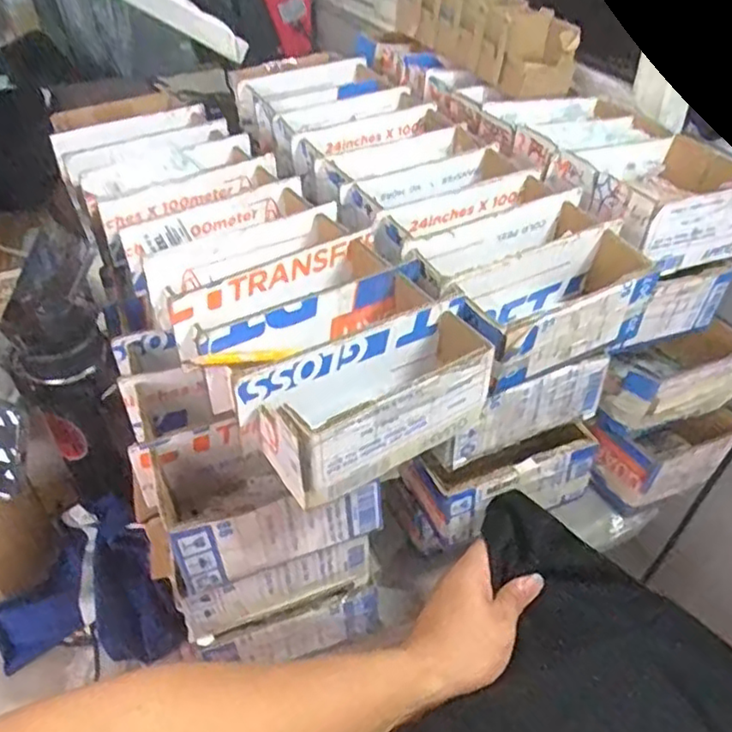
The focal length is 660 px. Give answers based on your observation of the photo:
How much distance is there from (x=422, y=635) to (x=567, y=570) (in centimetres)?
13.9

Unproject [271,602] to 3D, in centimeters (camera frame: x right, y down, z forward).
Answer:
(-7.8, 19.4, 54.3)

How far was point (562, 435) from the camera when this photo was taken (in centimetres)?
61.6

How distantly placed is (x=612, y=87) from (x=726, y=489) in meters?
0.513

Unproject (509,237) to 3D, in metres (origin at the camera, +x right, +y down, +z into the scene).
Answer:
(0.130, -0.117, 0.599)

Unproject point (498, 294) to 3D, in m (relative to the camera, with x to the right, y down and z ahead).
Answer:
(0.112, -0.060, 0.557)

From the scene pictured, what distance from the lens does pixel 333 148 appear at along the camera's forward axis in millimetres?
752

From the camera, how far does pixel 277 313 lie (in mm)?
489

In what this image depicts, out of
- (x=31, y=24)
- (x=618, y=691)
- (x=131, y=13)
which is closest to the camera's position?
(x=618, y=691)

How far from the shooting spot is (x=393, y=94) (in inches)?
32.01

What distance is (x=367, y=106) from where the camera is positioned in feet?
2.659

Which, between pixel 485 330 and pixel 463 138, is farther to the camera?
pixel 463 138

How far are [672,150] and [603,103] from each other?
0.139 meters

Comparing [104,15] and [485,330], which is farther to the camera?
[104,15]

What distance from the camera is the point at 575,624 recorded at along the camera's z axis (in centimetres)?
50.8

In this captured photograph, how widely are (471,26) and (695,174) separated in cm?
33.5

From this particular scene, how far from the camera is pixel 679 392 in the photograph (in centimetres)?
68.3

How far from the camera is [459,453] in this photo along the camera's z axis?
0.571 meters

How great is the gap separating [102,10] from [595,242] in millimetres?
1836

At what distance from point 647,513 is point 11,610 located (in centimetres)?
66.1

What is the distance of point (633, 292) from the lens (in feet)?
1.728

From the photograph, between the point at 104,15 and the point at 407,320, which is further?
the point at 104,15

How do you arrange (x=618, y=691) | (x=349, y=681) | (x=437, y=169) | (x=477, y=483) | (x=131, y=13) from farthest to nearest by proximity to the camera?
(x=131, y=13)
(x=437, y=169)
(x=477, y=483)
(x=618, y=691)
(x=349, y=681)
